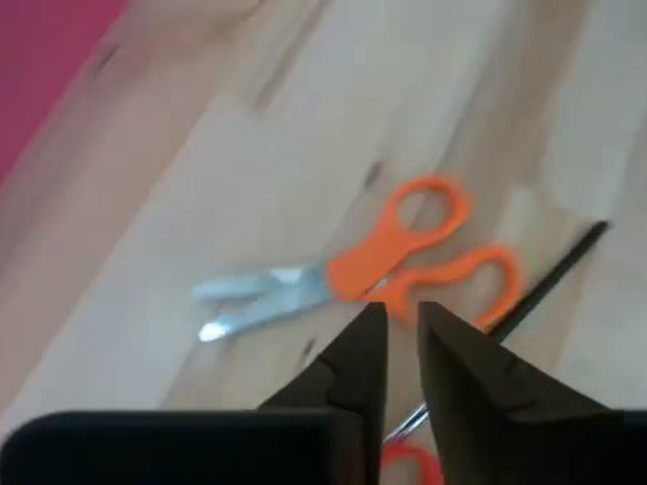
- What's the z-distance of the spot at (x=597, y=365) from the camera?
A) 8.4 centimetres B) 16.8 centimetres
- B
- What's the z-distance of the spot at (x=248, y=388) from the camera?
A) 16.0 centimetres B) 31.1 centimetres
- A
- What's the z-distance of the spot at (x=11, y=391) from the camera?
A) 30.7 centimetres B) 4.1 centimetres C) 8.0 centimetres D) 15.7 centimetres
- D
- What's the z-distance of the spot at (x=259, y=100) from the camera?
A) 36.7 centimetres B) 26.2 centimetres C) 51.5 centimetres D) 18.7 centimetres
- D
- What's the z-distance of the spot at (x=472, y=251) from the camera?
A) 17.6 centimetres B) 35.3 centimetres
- A
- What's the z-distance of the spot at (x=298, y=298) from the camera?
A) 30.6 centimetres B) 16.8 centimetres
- B
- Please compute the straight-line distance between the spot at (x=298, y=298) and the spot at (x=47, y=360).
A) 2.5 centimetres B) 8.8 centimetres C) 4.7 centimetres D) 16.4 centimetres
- B
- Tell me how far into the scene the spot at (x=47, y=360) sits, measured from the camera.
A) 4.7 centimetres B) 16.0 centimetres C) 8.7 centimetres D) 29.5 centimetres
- B
